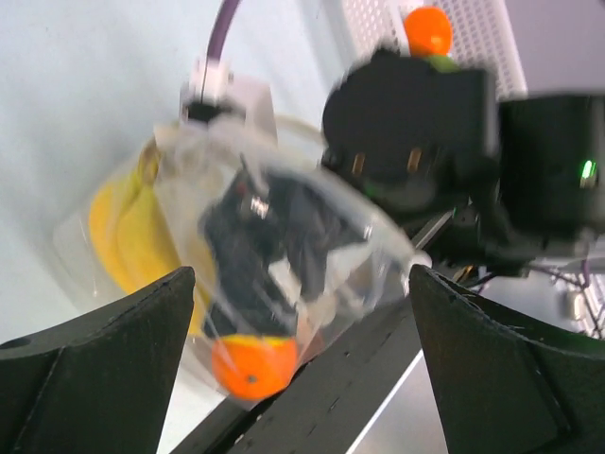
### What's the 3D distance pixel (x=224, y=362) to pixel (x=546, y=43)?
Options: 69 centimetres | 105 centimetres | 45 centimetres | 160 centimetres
69 centimetres

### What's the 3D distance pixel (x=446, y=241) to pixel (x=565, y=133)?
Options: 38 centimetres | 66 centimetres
38 centimetres

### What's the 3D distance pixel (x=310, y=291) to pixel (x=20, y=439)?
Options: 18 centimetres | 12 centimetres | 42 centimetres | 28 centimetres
18 centimetres

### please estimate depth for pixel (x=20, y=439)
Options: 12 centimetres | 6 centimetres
6 centimetres

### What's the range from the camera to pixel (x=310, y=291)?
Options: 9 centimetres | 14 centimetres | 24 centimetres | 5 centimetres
24 centimetres

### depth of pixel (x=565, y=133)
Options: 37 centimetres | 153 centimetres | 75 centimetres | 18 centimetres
18 centimetres

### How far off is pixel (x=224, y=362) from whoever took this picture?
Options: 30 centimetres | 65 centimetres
30 centimetres

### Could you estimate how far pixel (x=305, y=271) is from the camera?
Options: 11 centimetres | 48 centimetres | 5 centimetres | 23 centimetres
23 centimetres

